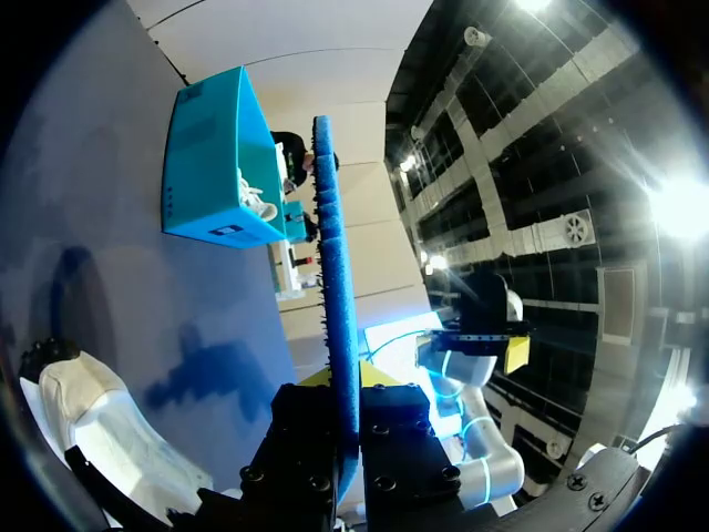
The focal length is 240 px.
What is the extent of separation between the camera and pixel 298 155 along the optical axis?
65.49 inches

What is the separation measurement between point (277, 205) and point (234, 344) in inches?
15.53

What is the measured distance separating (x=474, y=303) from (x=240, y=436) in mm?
479

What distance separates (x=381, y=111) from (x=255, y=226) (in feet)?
7.848

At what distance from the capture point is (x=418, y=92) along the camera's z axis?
179.94 inches

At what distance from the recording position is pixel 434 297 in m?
6.596

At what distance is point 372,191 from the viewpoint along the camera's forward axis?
8.552ft

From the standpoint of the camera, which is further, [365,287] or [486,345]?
[365,287]

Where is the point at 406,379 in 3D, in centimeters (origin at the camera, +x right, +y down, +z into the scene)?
(40.8, 82.0, 161.8)

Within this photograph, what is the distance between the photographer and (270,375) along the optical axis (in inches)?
25.27

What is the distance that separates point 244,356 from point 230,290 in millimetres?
159

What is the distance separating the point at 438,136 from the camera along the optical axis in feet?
16.649

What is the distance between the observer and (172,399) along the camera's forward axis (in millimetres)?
205

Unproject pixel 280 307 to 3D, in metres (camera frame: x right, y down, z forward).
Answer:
(-0.697, 0.350, 2.198)

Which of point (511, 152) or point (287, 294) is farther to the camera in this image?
point (511, 152)

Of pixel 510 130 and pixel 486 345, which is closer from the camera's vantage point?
pixel 486 345

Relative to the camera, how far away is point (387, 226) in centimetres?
249.4

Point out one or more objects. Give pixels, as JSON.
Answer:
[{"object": "insole", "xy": [335, 311]}, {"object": "shoe", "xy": [90, 421]}]
